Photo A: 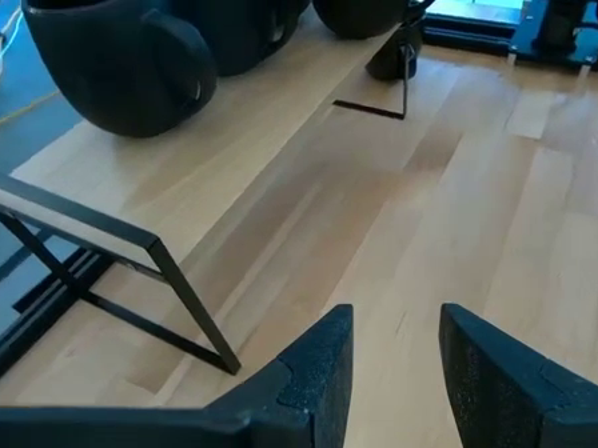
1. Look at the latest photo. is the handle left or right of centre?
Left.
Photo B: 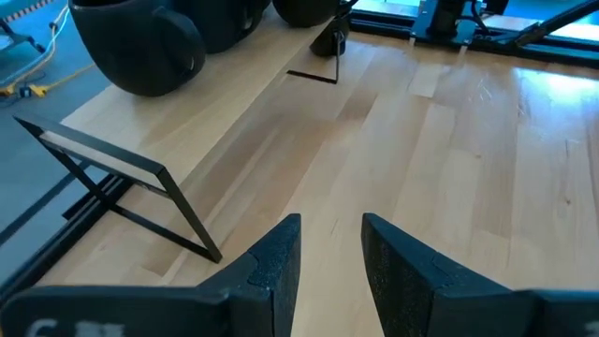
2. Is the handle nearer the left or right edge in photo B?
Left.
